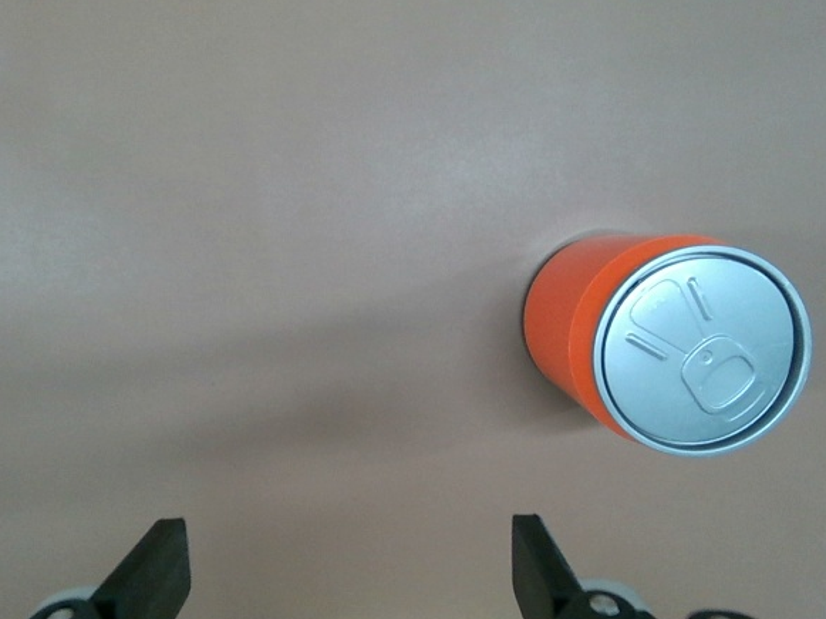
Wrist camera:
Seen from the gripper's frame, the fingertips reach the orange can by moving 23.1 centimeters to the right, 2.1 centimeters up and 25.2 centimeters forward.
